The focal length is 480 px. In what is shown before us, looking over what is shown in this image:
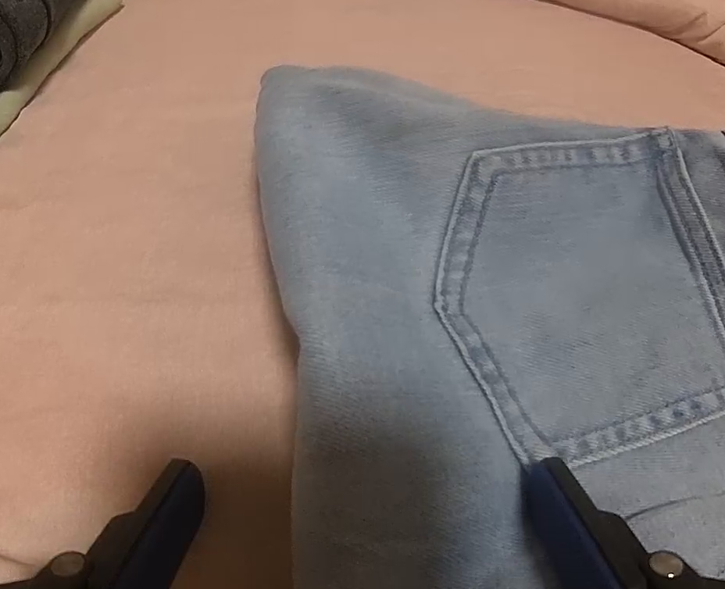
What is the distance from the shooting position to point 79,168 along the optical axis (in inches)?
6.66

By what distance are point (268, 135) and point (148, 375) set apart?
0.243 ft

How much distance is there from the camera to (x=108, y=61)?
0.739 ft

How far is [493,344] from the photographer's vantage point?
0.373 ft

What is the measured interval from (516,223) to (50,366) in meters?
0.14

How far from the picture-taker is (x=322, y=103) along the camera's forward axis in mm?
133

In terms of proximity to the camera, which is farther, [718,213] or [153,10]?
[153,10]

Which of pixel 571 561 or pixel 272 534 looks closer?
pixel 571 561

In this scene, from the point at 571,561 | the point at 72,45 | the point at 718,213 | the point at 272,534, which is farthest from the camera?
the point at 72,45

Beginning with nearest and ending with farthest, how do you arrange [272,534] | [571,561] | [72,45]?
[571,561], [272,534], [72,45]

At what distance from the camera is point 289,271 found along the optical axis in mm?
107

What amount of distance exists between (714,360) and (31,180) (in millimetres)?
258

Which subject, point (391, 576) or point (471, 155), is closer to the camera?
point (391, 576)

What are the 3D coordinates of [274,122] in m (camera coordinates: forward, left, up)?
(0.129, 0.025, 0.050)

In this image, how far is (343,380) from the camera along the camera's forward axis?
0.301 feet

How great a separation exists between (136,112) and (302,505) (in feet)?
0.63

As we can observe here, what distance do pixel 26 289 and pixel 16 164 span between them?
0.273 ft

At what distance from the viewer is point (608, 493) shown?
3.85 inches

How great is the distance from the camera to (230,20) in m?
0.26

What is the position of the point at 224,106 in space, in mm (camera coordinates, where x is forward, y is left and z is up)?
(197, 61, 85)

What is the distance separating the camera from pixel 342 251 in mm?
111

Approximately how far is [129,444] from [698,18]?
52.7cm

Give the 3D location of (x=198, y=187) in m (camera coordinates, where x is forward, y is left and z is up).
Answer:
(0.165, 0.060, 0.040)
